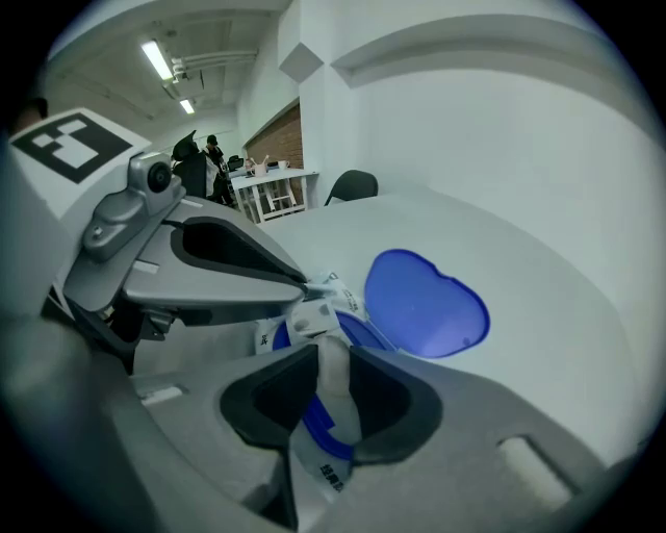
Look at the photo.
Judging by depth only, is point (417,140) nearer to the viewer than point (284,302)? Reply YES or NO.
NO
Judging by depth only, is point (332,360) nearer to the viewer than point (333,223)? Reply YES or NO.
YES
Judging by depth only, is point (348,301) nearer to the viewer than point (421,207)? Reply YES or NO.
YES
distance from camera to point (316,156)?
94.5 centimeters
